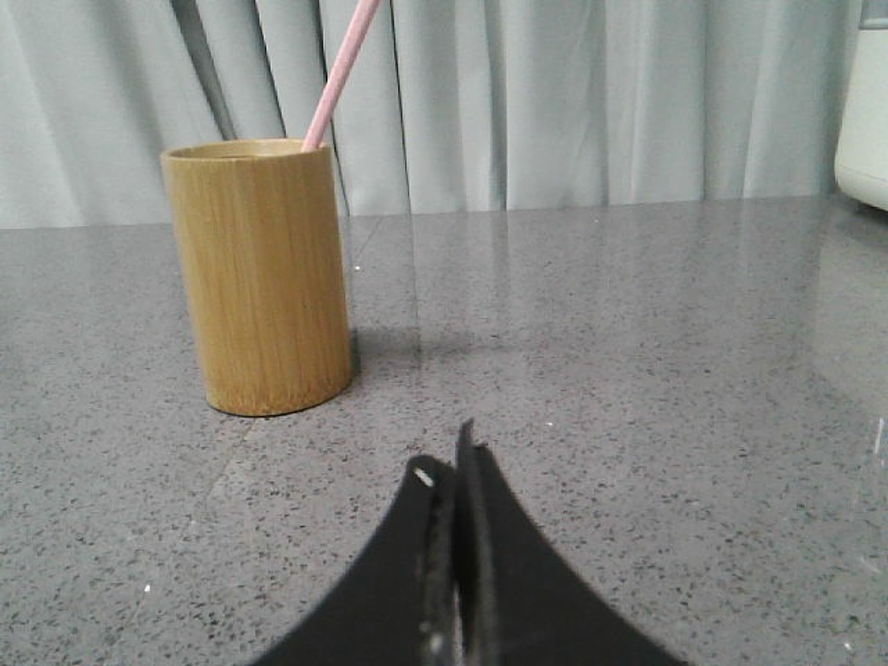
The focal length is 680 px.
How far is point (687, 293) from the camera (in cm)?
48.6
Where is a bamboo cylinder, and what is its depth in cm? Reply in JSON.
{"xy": [262, 274], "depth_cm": 32.5}
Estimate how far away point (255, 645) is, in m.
0.22
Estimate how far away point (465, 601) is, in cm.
9.0
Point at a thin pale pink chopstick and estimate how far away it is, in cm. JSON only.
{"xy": [340, 78], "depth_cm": 32.0}
